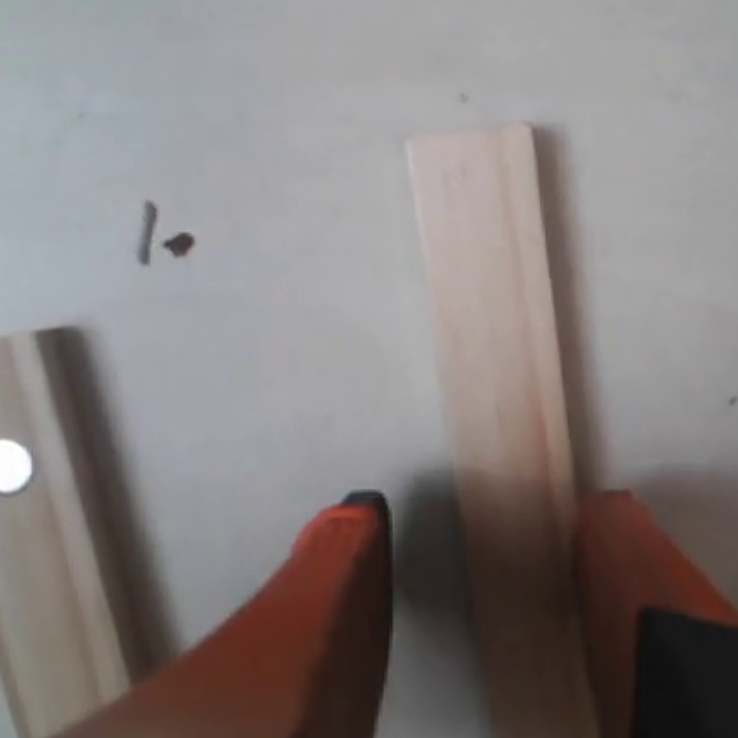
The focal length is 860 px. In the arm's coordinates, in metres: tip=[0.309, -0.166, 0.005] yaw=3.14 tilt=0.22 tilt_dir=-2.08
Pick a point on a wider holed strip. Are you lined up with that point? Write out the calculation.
Wider holed strip: at (21, 521)
Where the gripper would land: (490, 544)
Offset right in the image ~ -0.066 m
Offset up in the image ~ 0.003 m
Image right, in the arm's axes = (cos(yaw), sin(yaw)) = (cos(3.14), sin(3.14)) = (-1.000, 0.002)
Image up, in the arm's axes = (-sin(yaw), cos(yaw)) = (-0.002, -1.000)
Move = offset right * image right + offset up * image up = -0.066 * (-1.000, 0.002) + 0.003 * (-0.002, -1.000) = (0.066, -0.003) m
Target = tip + move = (0.309, -0.166) + (0.066, -0.003) = (0.375, -0.169) m
Distance to move = sqrt(0.066**2 + (-0.003)**2) = 0.066 m
Lined up (within 0.02 m)? 0.066 >= 0.02, so no
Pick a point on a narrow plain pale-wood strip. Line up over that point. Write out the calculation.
Narrow plain pale-wood strip: at (488, 346)
Where the gripper would land: (490, 544)
Offset right in the image ~ 0.000 m
Offset up in the image ~ 0.027 m
Image right, in the arm's axes = (cos(yaw), sin(yaw)) = (cos(3.14), sin(3.14)) = (-1.000, 0.002)
Image up, in the arm's axes = (-sin(yaw), cos(yaw)) = (-0.002, -1.000)
Move = offset right * image right + offset up * image up = 0.000 * (-1.000, 0.002) + 0.027 * (-0.002, -1.000) = (0.000, -0.027) m
Target = tip + move = (0.309, -0.166) + (0.000, -0.027) = (0.309, -0.193) m
Distance to move = sqrt(0.000**2 + (-0.027)**2) = 0.027 m
Lined up before the move (within 0.02 m)? 0.027 >= 0.02, so no
